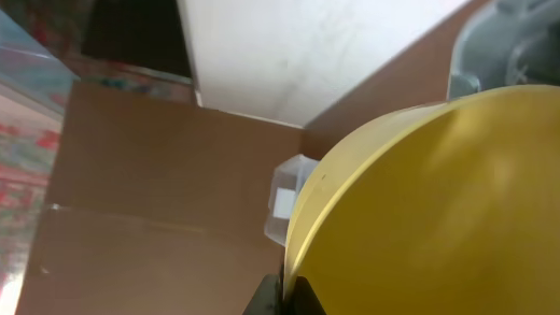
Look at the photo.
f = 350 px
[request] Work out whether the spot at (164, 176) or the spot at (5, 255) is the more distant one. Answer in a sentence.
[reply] When the spot at (164, 176) and the spot at (5, 255) are compared by camera distance, the farther is the spot at (5, 255).
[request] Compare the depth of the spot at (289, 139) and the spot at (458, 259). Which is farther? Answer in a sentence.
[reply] Looking at the spot at (289, 139) and the spot at (458, 259), the one further back is the spot at (289, 139).
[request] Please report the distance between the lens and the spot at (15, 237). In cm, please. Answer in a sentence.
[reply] The camera is separated from the spot at (15, 237) by 231.2 cm.
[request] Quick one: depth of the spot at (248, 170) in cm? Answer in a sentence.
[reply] From where the picture was taken, the spot at (248, 170) is about 118.6 cm away.
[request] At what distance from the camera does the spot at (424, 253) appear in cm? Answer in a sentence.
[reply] The spot at (424, 253) is at a depth of 14.5 cm.
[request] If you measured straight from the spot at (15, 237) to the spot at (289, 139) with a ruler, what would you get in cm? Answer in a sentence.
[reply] A string stretched from the spot at (15, 237) to the spot at (289, 139) would measure 217.7 cm.
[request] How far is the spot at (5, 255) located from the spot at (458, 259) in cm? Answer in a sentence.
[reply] The direct distance between the spot at (5, 255) and the spot at (458, 259) works out to 291.8 cm.
